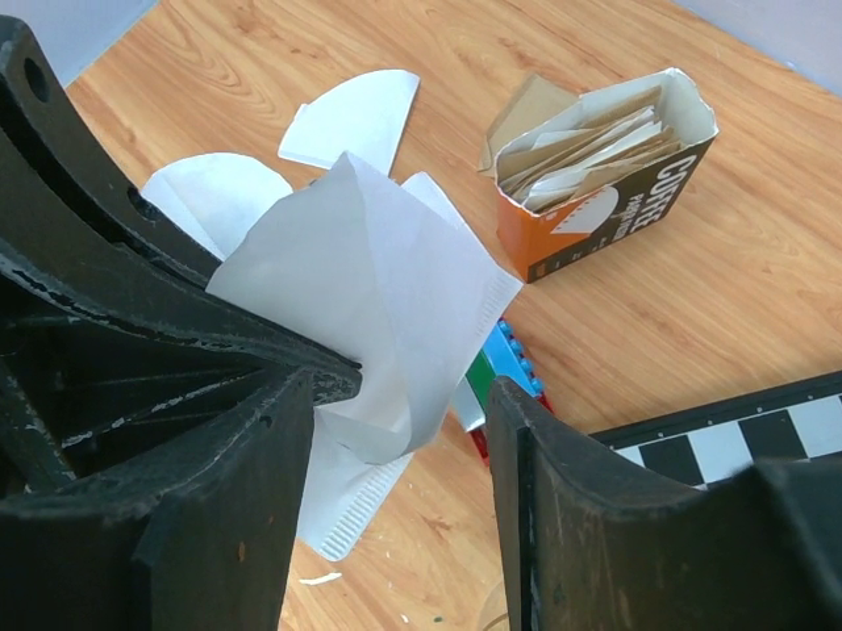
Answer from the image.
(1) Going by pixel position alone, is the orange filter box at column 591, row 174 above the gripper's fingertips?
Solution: Yes.
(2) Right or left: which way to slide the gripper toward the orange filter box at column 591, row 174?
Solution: I'm going with right.
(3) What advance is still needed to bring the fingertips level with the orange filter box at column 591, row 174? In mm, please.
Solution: Around 208 mm to go.
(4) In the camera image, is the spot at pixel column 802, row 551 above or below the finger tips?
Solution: The spot at pixel column 802, row 551 appears below the finger tips in the camera image.
